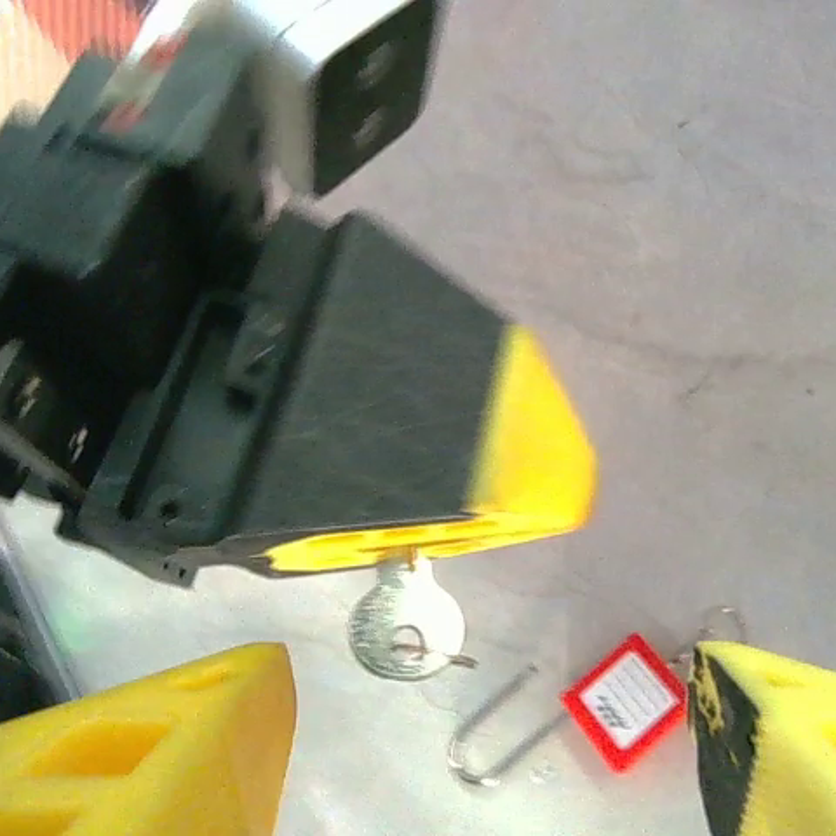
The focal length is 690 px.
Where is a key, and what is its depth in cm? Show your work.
Location: (408, 622)
Edges: (381, 565), (425, 676)
Span in pixels = sqrt((425 - 381)^2 + (676 - 565)^2) = 119 px
Actual span ≈ 2.1 cm
Distance from the camera = focal length * actual span / span in pixels = 690 * 2.1 / 119 = 12.2 cm
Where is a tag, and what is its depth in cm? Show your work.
Location: (629, 701)
Edges: (588, 737), (668, 668)
Span in pixels = sqrt((668 - 588)^2 + (737 - 668)^2) = 106 px
Actual span ≈ 4.4 cm
Distance from the camera = focal length * actual span / span in pixels = 690 * 4.4 / 106 = 28.6 cm
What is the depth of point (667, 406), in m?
0.36
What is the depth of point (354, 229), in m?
0.11
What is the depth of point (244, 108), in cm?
9.8
